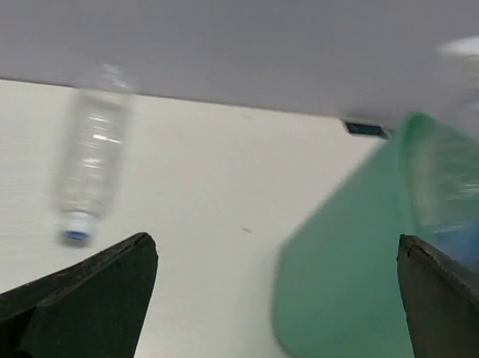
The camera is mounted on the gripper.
Centered and lined up on top of the bottle at <97, 122>, would the white cap at <79, 223> extend past both ends of it?
no
After spinning the image half a turn, is the bottle at <97, 122> on the right-hand side?
yes
Which would hide a smaller part of the camera image when carried close to the lens, the bottle at <97, 122> or the white cap at <79, 223>?
the white cap
